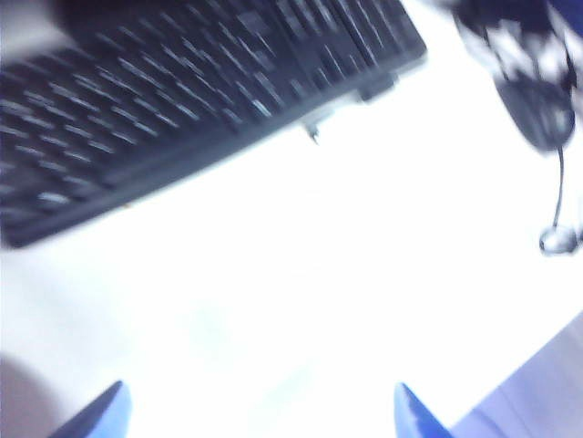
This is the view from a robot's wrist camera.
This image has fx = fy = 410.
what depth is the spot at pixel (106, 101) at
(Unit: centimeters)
About 34.5 centimeters.
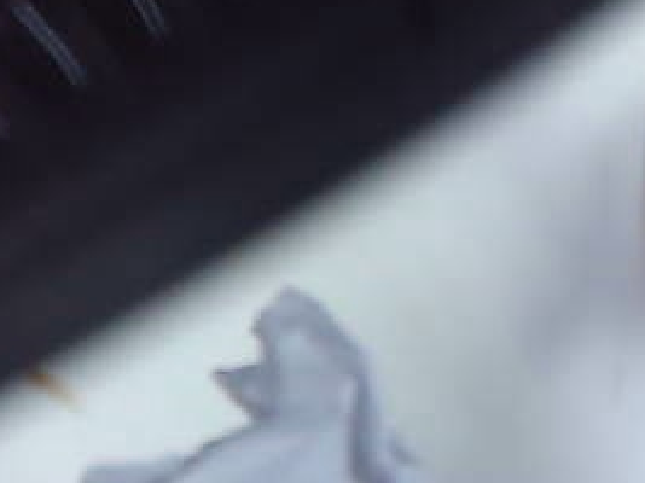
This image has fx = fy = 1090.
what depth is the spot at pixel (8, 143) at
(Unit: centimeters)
About 22.6 centimeters.
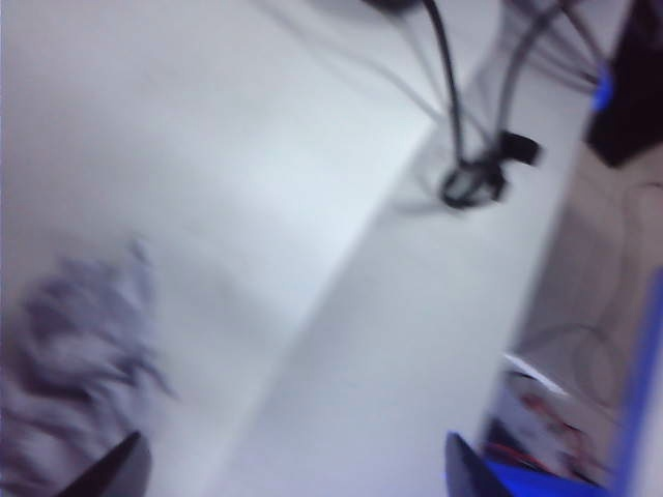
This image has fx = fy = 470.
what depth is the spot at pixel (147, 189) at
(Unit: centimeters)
About 16.9 centimeters.
